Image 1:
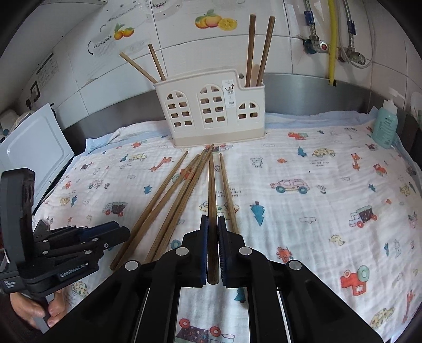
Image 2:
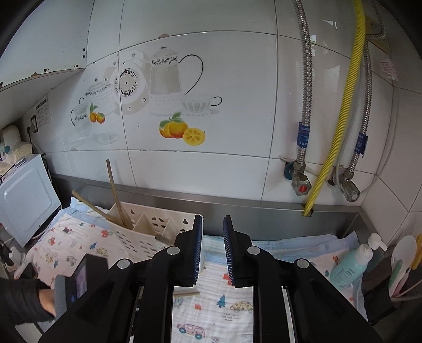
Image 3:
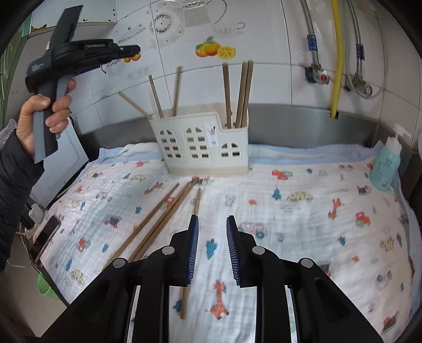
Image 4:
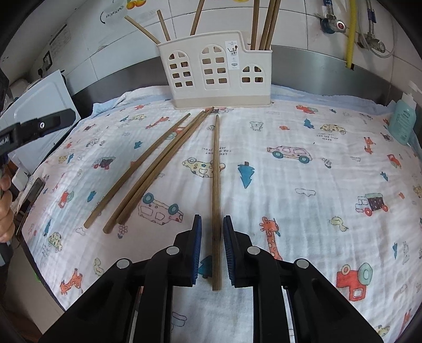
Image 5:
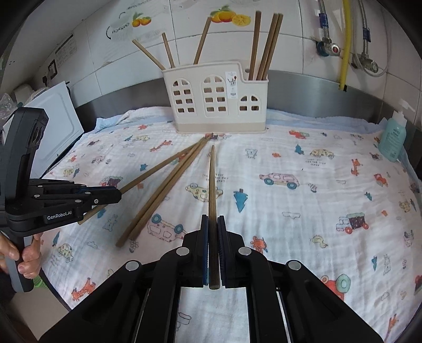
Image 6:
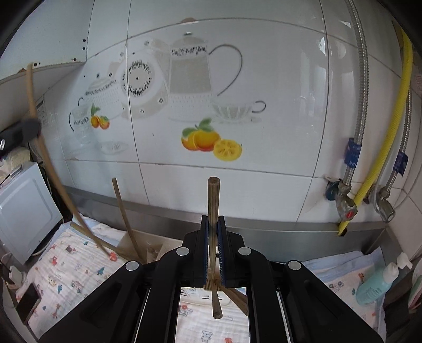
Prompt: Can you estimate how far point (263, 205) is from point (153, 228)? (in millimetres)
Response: roughly 253 millimetres

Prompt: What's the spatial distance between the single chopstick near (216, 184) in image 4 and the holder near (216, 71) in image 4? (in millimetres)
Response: roughly 195 millimetres

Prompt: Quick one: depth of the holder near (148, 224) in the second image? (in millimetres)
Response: roughly 323 millimetres

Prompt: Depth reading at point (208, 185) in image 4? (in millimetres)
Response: roughly 160 millimetres

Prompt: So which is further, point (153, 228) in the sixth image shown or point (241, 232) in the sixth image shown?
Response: point (153, 228) in the sixth image shown

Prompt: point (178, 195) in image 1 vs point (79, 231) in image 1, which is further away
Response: point (178, 195) in image 1

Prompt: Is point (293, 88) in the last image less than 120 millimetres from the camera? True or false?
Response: false

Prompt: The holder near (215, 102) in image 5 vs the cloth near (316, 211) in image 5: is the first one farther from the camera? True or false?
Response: true

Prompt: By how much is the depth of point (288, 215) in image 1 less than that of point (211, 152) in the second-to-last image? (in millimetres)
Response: 85 millimetres

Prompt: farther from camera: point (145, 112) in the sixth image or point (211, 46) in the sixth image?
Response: point (145, 112) in the sixth image

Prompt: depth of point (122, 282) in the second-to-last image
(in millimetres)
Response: roughly 53 millimetres

